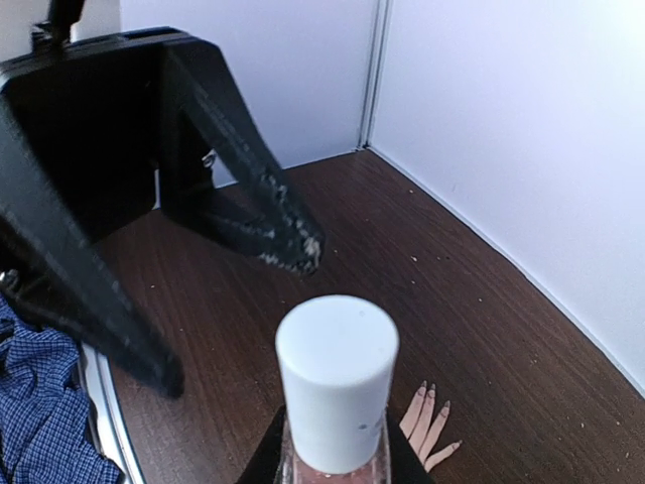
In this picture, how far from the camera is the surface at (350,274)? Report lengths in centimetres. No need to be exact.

~56 centimetres

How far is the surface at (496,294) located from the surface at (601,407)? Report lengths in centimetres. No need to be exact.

~28 centimetres

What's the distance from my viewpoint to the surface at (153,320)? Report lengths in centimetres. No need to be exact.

~46 centimetres

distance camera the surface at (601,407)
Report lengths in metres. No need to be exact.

~0.39 metres

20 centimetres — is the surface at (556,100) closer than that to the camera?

no

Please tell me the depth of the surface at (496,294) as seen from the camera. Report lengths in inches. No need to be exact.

~22 inches

